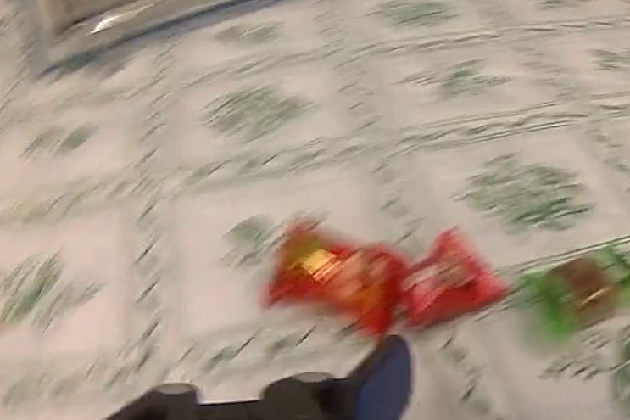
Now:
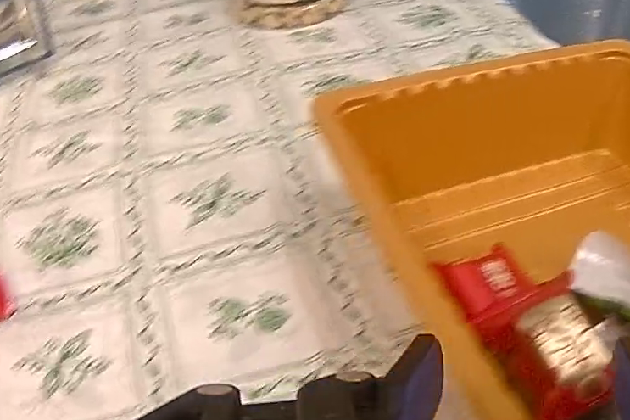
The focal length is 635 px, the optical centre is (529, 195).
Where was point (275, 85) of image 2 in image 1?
out of view
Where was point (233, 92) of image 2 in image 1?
out of view
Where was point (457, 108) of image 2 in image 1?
out of view
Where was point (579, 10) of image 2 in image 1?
out of view
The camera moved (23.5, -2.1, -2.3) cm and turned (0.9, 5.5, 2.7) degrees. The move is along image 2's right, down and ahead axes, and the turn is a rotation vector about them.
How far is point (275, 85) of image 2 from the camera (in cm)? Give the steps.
In image 1: out of view, so can't triangulate
Depth by eye: about 41.9 cm
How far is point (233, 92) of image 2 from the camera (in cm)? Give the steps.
In image 1: out of view, so can't triangulate
Depth by eye: about 40.6 cm
